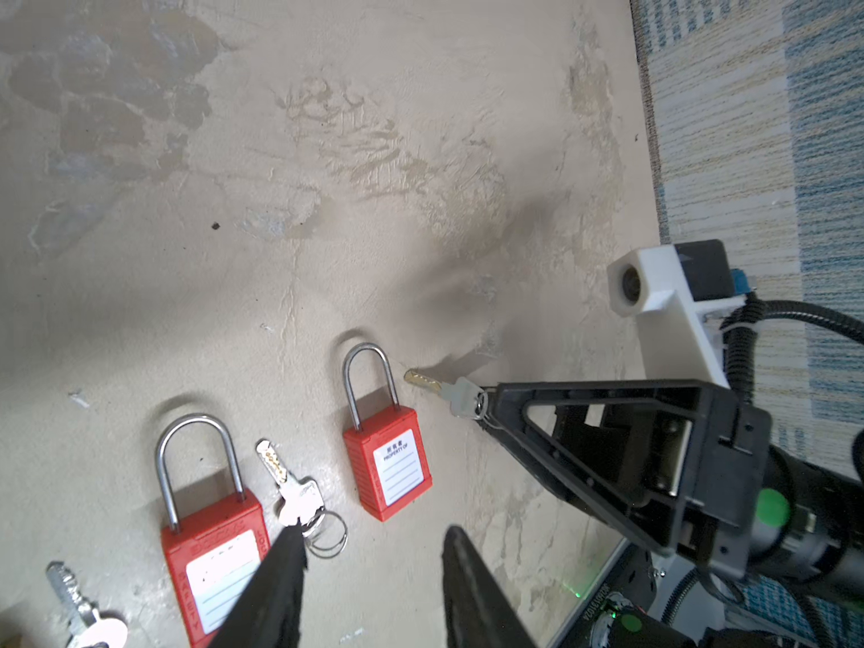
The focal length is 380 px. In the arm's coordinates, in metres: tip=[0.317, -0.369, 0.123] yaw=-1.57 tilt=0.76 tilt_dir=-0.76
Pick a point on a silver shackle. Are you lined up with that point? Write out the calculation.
Silver shackle: at (189, 419)
Where the gripper would land if lowered straight down: (246, 457)
Error right in the image ≈ -0.027 m
Error up in the image ≈ 0.021 m
Image right, in the arm's axes = (cos(yaw), sin(yaw)) = (cos(-1.57), sin(-1.57)) = (0.001, -1.000)
Image up, in the arm's axes = (-sin(yaw), cos(yaw)) = (1.000, 0.001)
Move = error right · image right + error up · image up = -0.027 · (0.001, -1.000) + 0.021 · (1.000, 0.001) = (0.021, 0.027) m
New position = tip + move = (0.317, -0.369) + (0.021, 0.027) = (0.338, -0.342) m
Length of the move = √(0.021² + 0.027²) = 0.034 m
Lined up (within 0.02 m)? 0.034 ≥ 0.02, so no
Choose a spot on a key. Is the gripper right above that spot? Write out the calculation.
Key: at (300, 506)
Where the gripper would land if lowered straight down: (246, 457)
Error right in the image ≈ 0.027 m
Error up in the image ≈ -0.026 m
Image right, in the arm's axes = (cos(yaw), sin(yaw)) = (cos(-1.57), sin(-1.57)) = (0.001, -1.000)
Image up, in the arm's axes = (-sin(yaw), cos(yaw)) = (1.000, 0.001)
Move = error right · image right + error up · image up = 0.027 · (0.001, -1.000) + (-0.026) · (1.000, 0.001) = (-0.026, -0.027) m
New position = tip + move = (0.317, -0.369) + (-0.026, -0.027) = (0.291, -0.396) m
Length of the move = √((-0.026)² + (-0.027)²) = 0.037 m
Lined up (within 0.02 m)? 0.037 ≥ 0.02, so no
